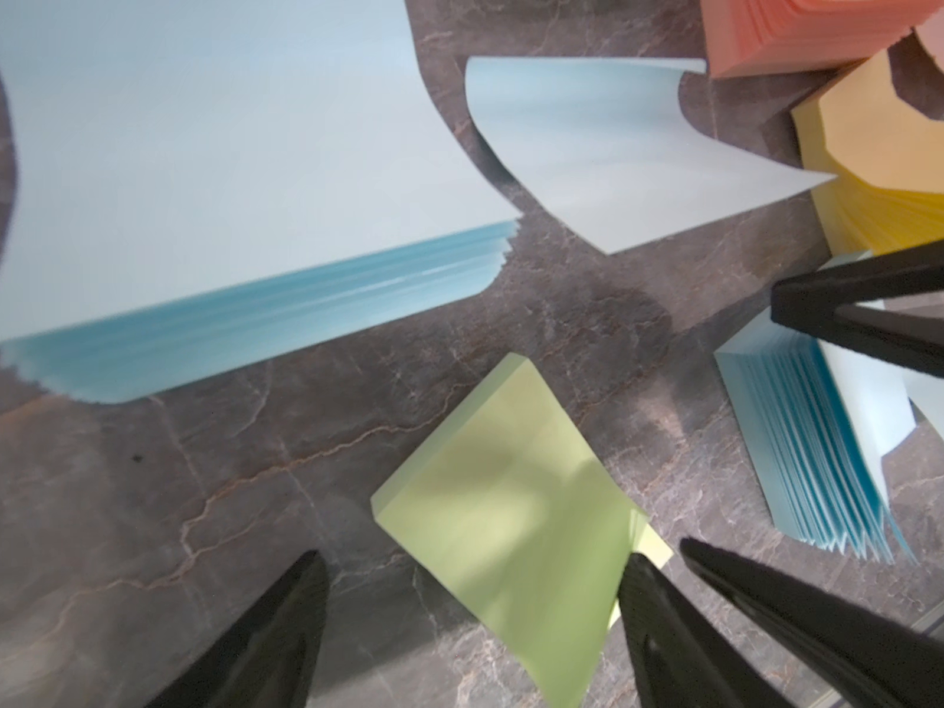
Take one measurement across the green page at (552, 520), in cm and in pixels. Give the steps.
True size ≈ 5.1 cm
Edge pixels: (464, 604), (605, 471)
Apparent size = √((605 − 464)² + (604 − 471)²) = 194 px
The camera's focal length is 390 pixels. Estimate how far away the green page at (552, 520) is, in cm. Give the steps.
Depth = focal length × true size / apparent size = 390 × 5.1 / 194 = 10.3 cm
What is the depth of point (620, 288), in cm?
12.4
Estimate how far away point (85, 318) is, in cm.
5.0
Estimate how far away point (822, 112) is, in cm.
14.3
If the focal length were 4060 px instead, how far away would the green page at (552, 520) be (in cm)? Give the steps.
Depth = focal length × true size / apparent size = 4060 × 5.1 / 194 = 106.7 cm
